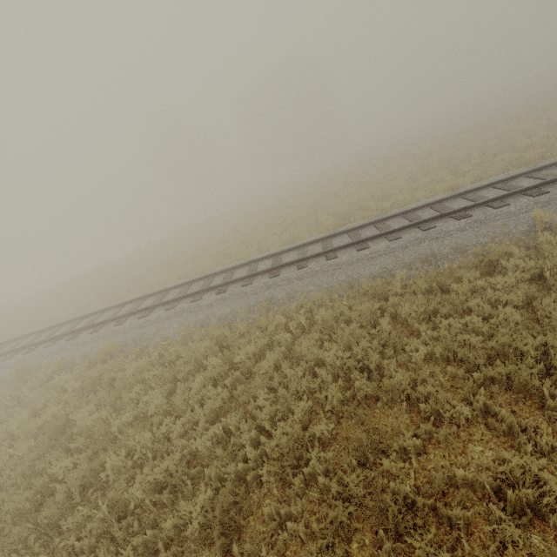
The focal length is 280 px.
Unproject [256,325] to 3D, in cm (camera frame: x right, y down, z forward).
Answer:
(-66, 138, 827)

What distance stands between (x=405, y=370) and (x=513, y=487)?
1907mm

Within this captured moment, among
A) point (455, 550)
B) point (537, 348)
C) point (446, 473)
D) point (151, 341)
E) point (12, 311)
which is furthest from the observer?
point (12, 311)

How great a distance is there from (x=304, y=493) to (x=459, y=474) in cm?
216

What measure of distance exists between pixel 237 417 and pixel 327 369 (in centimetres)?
217

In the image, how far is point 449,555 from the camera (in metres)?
2.86

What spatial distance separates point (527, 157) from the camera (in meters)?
11.2

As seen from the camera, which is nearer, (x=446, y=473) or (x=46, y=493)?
(x=446, y=473)

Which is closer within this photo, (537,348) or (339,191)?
(537,348)

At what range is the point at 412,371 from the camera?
17.6ft

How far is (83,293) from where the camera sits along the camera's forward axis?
19.9 m

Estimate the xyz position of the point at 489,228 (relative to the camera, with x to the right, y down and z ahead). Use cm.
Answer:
(612, -145, 807)

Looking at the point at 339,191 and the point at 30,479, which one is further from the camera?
the point at 339,191

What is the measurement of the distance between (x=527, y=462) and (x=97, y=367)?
1050cm

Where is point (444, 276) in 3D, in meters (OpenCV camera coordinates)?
(4.19, -0.05, 7.04)

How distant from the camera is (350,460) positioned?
13.9 ft

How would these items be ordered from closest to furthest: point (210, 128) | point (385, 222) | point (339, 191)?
point (385, 222) → point (339, 191) → point (210, 128)

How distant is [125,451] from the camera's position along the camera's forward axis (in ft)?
19.5

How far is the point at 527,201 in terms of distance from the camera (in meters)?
8.36

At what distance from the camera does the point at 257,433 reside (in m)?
5.15

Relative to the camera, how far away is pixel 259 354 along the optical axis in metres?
7.34

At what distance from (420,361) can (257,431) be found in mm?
3452
